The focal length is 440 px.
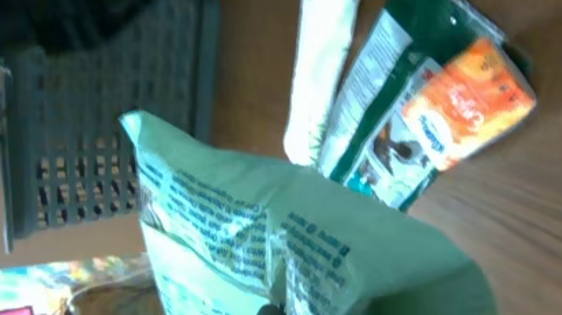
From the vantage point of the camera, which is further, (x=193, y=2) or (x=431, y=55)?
(x=193, y=2)

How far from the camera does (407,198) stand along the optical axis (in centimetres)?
35.1

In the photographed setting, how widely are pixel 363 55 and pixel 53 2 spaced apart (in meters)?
0.24

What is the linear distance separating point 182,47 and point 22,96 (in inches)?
8.44

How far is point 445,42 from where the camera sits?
1.043ft

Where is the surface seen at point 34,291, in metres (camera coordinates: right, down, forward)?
(-1.335, 0.728, 2.444)

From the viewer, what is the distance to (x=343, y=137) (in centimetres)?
40.6

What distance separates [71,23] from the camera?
0.27 m

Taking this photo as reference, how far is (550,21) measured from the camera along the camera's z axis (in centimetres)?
25.8

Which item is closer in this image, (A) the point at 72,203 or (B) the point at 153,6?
(B) the point at 153,6

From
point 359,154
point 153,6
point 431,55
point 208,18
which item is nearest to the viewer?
point 431,55

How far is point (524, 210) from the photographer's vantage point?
0.27 metres

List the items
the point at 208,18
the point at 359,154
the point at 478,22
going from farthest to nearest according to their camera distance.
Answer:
1. the point at 208,18
2. the point at 359,154
3. the point at 478,22

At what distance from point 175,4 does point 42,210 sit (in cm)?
35.5

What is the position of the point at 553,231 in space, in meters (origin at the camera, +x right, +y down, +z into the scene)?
(0.166, 0.045, 0.259)

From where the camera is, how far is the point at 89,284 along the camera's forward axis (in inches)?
99.14

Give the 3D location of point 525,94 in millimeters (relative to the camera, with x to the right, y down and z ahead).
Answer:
(144, -37, 253)

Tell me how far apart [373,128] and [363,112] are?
19 millimetres

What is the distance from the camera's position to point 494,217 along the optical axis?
0.29 metres

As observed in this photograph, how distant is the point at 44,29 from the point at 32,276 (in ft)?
8.67

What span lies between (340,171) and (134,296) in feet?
7.54

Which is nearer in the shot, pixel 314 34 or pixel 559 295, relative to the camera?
pixel 559 295

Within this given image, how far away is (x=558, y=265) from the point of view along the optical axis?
0.841 feet
